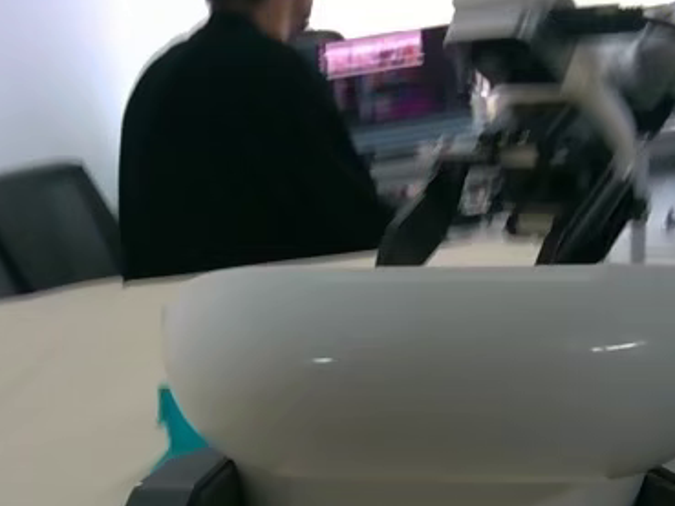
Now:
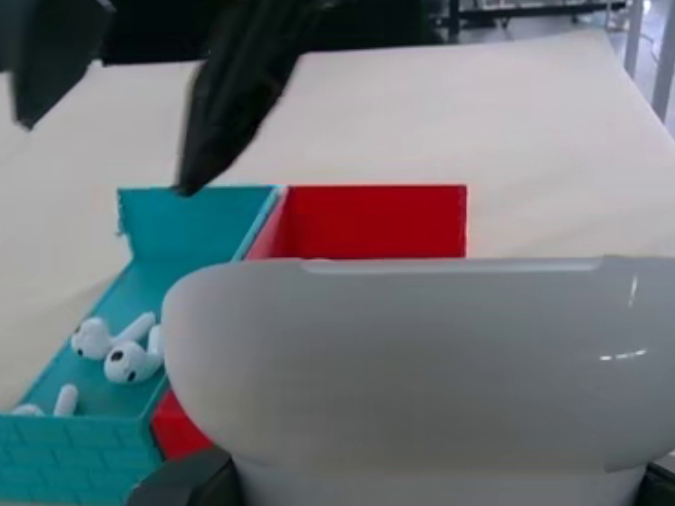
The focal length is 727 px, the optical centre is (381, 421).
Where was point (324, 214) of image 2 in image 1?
hidden
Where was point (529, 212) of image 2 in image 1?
hidden
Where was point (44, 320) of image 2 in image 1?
[85, 505]
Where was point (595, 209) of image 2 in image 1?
hidden
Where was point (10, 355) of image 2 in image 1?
out of view
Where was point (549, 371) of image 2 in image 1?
moved
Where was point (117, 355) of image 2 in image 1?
out of view
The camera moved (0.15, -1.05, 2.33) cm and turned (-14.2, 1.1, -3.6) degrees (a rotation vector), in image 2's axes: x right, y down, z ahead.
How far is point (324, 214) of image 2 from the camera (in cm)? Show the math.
Match in image 1: hidden, so can't triangulate
Depth by eye ~ 32.7 cm
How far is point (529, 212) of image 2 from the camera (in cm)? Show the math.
Match in image 1: hidden, so can't triangulate
Depth by eye ~ 41.1 cm
